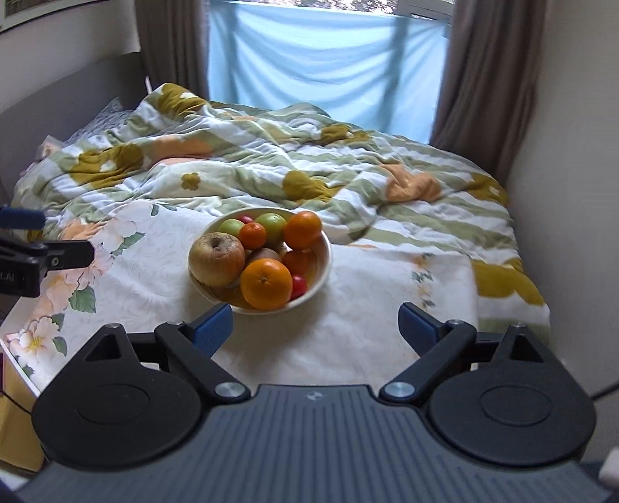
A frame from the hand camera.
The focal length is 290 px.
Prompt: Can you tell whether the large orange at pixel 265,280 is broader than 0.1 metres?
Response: no

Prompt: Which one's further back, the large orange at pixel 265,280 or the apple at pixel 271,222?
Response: the apple

